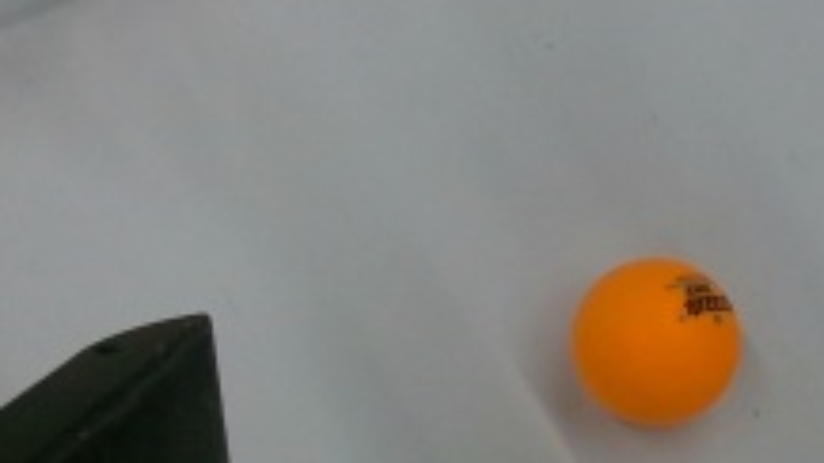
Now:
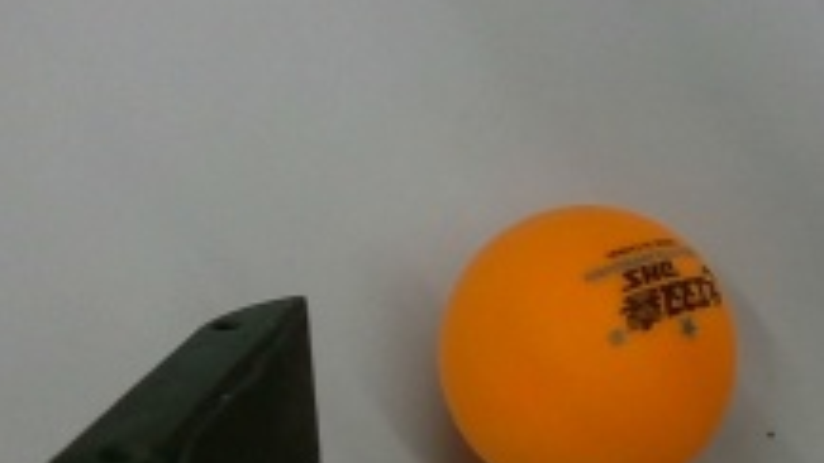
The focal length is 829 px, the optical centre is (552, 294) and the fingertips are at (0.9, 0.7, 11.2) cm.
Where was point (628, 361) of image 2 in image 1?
[686, 331]
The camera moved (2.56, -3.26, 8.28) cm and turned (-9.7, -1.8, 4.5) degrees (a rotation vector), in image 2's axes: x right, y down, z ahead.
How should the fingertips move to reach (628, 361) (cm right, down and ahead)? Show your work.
Same point in image 1: (686, 331)
Lens distortion: small
Without the rotation = (686, 331) rotated by (9.7, 1.8, -4.5) degrees = (711, 178)
Disparity in y = 178 - 361 = -183 px
Pixels from centre = 178 - 294 = -116 px
Depth = (focal length * move down - pixels from centre * move ahead) / disparity = (829 * (-3.26) - (-116) * 8.28) / (-183) = (-2702.54 - (-960.48)) / (-183) = -1742.06 / (-183) = 9.5 cm
Right of the camera = (x - centre x) * depth / focal length = (628 - 552) * 9.5 / 829 = 0.9 cm
Down from the camera = (y - centre y) * depth / focal length = (361 - 294) * 9.5 / 829 = 0.8 cm
Offset = (right, down, depth) - fingertips = (0.9, 0.8, 9.5) - (0.9, 0.7, 11.2) = (0.0, 0.1, -1.7) cm
Would the fingertips close on that exact spot? yes
